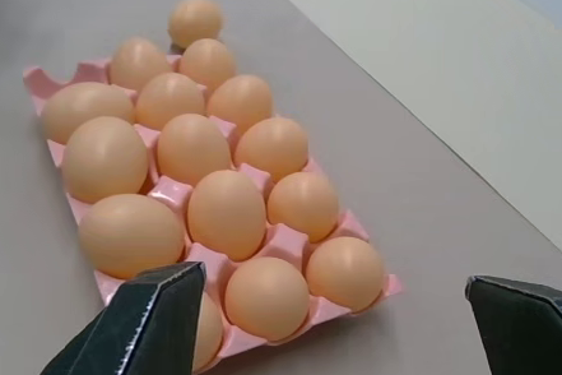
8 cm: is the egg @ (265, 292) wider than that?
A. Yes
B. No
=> B.
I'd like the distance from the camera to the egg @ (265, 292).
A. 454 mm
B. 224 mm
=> B.
